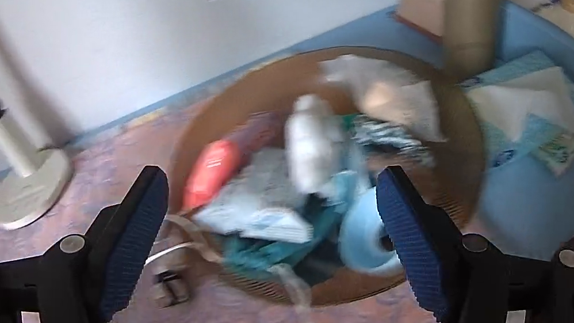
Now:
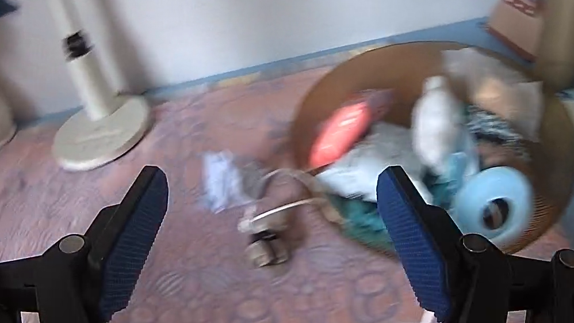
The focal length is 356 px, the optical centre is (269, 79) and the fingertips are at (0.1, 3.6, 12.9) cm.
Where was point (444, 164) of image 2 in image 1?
[329, 186]
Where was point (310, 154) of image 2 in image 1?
[184, 197]
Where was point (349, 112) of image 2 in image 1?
[213, 150]
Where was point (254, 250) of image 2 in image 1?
[156, 291]
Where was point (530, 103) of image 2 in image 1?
[421, 105]
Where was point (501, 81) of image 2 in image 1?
[389, 84]
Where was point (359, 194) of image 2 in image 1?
[236, 231]
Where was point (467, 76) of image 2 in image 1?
[352, 85]
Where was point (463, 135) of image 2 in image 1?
[349, 151]
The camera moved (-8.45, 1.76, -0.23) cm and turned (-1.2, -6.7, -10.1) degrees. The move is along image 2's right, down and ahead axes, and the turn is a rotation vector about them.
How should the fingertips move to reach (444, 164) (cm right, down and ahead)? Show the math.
Same point in image 1: (329, 186)
Lens distortion: too large to triangulate
Depth ≈ 27.0 cm
Right of the camera ≈ 14.9 cm
Down from the camera ≈ 7.2 cm
Offset = (right, down, depth) − fingertips = (14.9, 7.2, 27.0) − (0.1, 3.6, 12.9) = (14.8, 3.6, 14.1) cm
Would the fingertips close on that exact spot? no
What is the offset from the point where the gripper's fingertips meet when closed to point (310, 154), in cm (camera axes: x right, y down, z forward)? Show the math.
Same point in image 1: (184, 197)
Lens distortion: small
Without the rotation = (184, 197) rotated by (1.2, 6.7, 10.1) degrees = (209, 174)
Shift in x = 209 − 310 = -101 px
Pixels from centre = 209 − 269 = -60 px
Depth = (focal length × move right − pixels from centre × move ahead) / shift = (356 × (-8.45) − (-60) × (-0.23)) / (-101) = (-3008.2 − 13.8) / (-101) = -3022 / (-101) = 29.9 cm
Right of the camera ≈ 3.5 cm
Down from the camera ≈ 6.5 cm
Offset = (right, down, depth) − fingertips = (3.5, 6.5, 29.9) − (0.1, 3.6, 12.9) = (3.4, 2.9, 17.0) cm
Would the fingertips close on that exact spot? no
